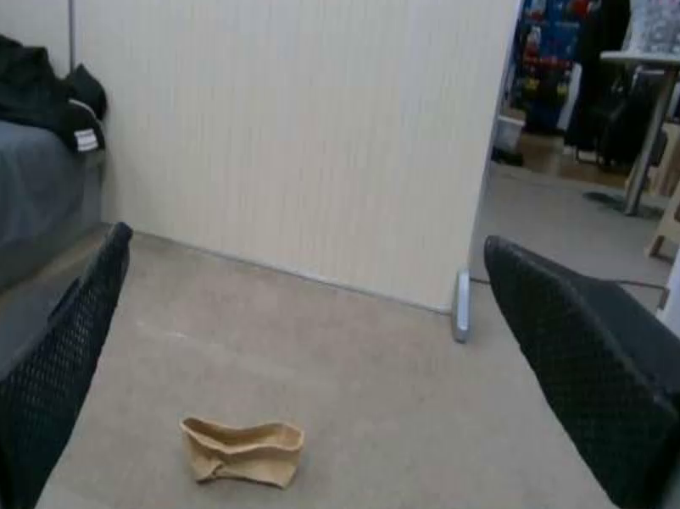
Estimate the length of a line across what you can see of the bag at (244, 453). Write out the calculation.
Physical size ≈ 18.4 cm
Endpoints: (187, 449), (300, 457)
Size in the image = sqrt((300 - 187)^2 + (457 - 449)^2) = 113 px
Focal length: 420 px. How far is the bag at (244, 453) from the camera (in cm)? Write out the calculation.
Depth = focal length * physical size / size in the image = 420 * 18.4 / 113 = 68.4 cm
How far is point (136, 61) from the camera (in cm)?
131.1
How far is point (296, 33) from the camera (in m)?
1.196
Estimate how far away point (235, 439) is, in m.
0.678
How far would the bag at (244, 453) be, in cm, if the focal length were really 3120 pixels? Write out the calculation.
Depth = focal length * physical size / size in the image = 3120 * 18.4 / 113 = 508.0 cm
